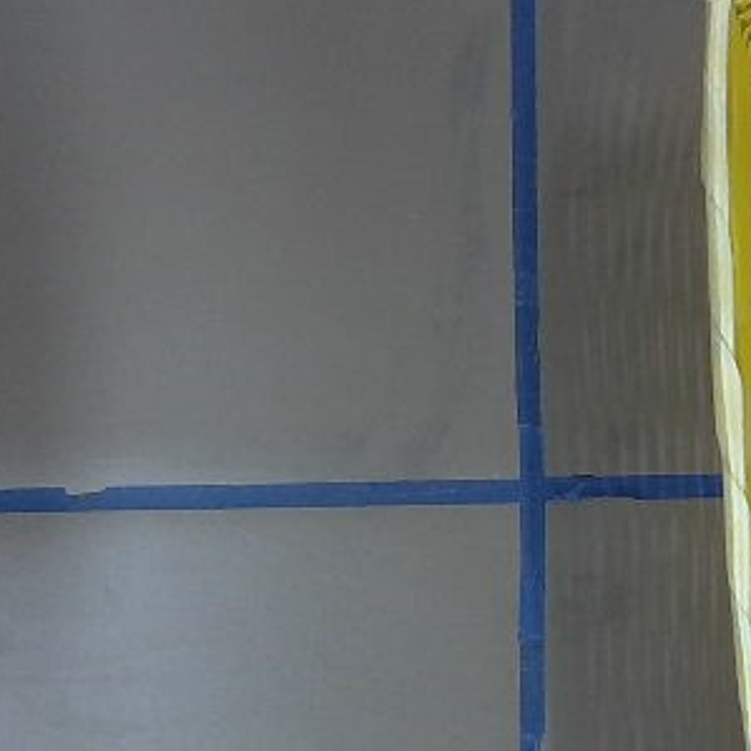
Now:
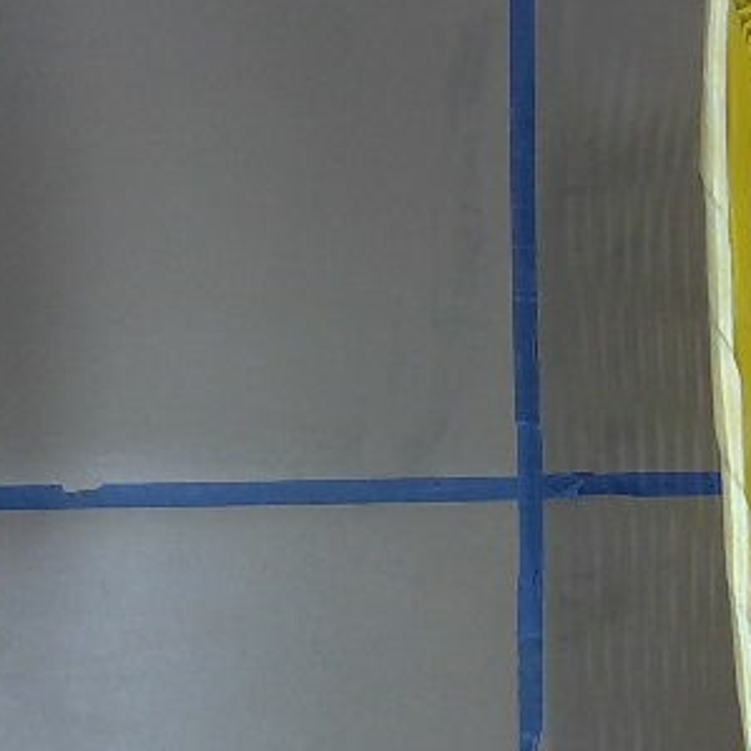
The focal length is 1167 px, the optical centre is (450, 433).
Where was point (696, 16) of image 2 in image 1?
[697, 20]
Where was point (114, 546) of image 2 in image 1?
[117, 548]
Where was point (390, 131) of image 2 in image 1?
[392, 135]
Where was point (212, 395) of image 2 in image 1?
[215, 398]
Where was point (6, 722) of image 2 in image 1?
[9, 724]
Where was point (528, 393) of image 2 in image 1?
[530, 395]
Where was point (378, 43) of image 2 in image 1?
[380, 48]
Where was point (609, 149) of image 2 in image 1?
[610, 153]
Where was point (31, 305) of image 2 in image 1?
[34, 308]
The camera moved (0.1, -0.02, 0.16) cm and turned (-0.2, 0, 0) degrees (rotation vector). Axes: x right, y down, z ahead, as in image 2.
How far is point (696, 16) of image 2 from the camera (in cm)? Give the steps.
In image 1: (697, 20)
Lens distortion: small
Corrected for the turn = (697, 20) rotated by (0.2, 0, 0) degrees = (697, 15)
Parallax in x = 697 - 696 = 1 px, too small to triangulate
Estimated depth ≈ 45.9 cm
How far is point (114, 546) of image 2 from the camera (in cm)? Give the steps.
In image 1: (117, 548)
Lens distortion: small
Corrected for the turn = (117, 548) rotated by (0.2, 0, 0) degrees = (117, 544)
Parallax in x = 117 - 114 = 3 px, too small to triangulate
Estimated depth ≈ 47.3 cm
